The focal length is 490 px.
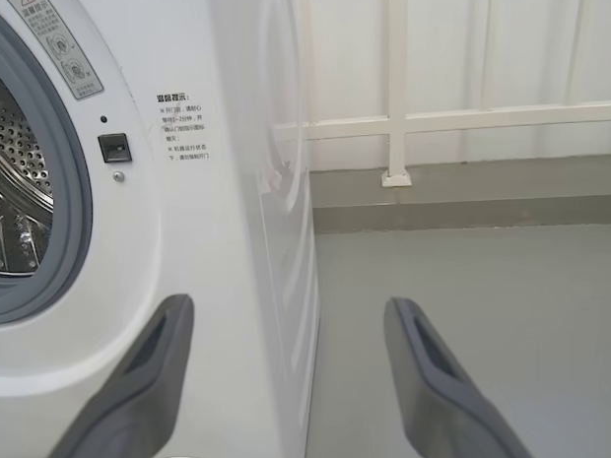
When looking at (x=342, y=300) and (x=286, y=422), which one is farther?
(x=342, y=300)

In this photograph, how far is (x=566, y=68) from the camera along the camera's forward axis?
3.655ft

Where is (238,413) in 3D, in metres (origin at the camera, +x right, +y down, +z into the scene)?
(-0.062, 0.174, 0.454)

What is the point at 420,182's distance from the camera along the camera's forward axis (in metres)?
1.242

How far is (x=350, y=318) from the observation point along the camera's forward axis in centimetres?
90.0

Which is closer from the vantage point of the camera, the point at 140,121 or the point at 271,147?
the point at 140,121

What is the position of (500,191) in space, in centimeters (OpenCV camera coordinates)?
(45.3, -8.6, 116.6)

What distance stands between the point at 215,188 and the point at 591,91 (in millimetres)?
1091

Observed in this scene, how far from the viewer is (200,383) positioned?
441 millimetres

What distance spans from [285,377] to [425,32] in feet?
2.951

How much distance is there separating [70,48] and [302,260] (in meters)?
0.401

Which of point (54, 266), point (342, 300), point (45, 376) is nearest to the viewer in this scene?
point (54, 266)

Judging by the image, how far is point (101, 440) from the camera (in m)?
0.067

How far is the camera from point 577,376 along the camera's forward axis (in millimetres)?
737

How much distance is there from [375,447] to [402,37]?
0.814 metres

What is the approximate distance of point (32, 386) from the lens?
0.478 m

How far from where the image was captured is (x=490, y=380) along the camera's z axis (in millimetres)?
743

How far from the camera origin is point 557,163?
4.163ft

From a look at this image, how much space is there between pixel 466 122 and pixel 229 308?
912 millimetres

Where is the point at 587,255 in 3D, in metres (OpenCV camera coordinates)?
(0.579, 0.056, 1.033)

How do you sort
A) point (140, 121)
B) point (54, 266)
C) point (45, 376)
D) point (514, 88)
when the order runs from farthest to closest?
point (514, 88)
point (45, 376)
point (54, 266)
point (140, 121)

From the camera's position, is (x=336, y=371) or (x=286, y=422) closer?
(x=286, y=422)

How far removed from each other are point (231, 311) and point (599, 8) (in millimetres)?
1079
